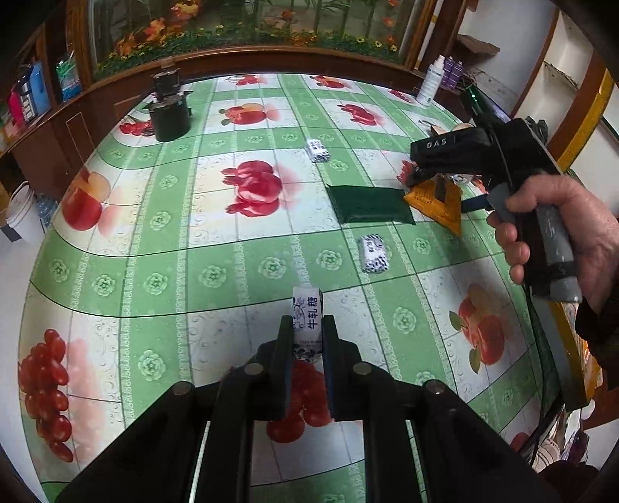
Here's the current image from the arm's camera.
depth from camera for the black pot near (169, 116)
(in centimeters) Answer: 23.9 cm
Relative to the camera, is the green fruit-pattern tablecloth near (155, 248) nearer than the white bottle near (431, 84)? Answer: Yes
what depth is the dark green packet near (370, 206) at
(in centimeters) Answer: 23.4 cm
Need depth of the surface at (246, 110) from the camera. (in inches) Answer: 13.0 in
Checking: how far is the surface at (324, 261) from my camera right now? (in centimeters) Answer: 20.3 cm
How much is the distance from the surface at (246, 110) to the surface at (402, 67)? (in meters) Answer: 1.301 m
